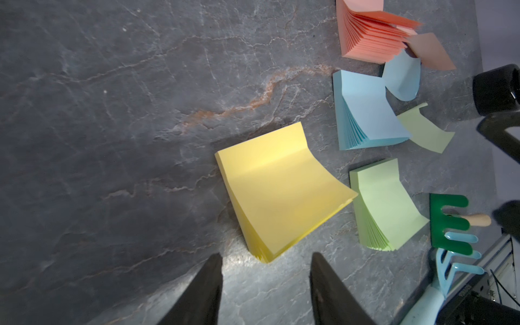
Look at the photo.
Query: To get to the thin light blue page near x=401, y=72, does the green page near x=428, y=136 need to travel up or down in the frame?
Result: up
Query: Is the gripper currently left of the green page near x=428, y=136? (Y/N)
Result: Y.
Query: What lateral direction in this image must the thin light blue page near x=401, y=72 travel to become aligned with the gripper?
Result: left
